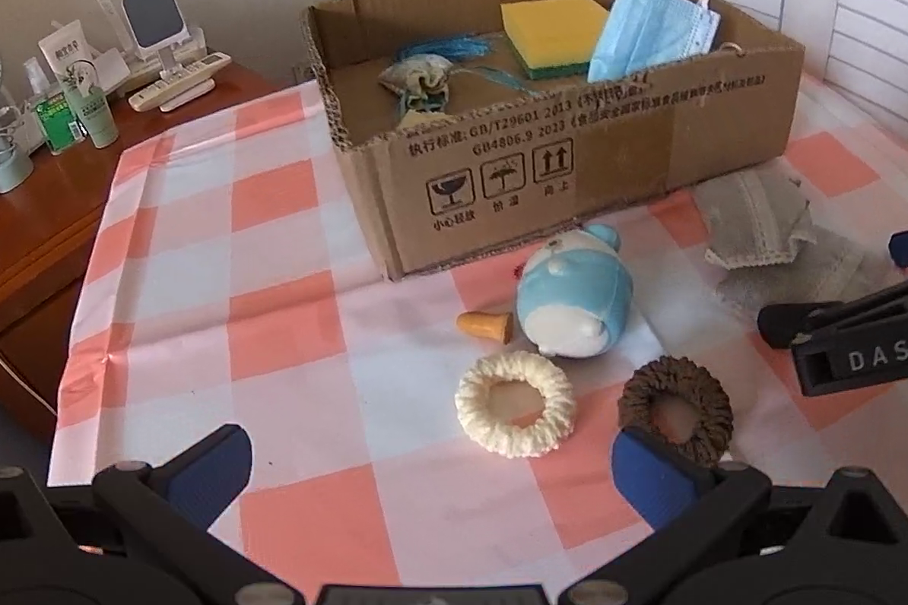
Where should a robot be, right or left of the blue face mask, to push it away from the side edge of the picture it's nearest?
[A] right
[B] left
[A] right
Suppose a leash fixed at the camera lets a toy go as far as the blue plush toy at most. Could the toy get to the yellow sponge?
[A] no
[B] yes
[A] no
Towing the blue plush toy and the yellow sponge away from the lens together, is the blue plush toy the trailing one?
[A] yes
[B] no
[A] yes
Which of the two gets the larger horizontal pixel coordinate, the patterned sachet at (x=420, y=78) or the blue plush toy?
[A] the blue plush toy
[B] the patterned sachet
[A] the blue plush toy
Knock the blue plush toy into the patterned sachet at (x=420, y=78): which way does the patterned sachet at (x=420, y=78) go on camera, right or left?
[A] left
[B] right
[A] left
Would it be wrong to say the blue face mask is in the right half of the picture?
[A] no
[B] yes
[A] no
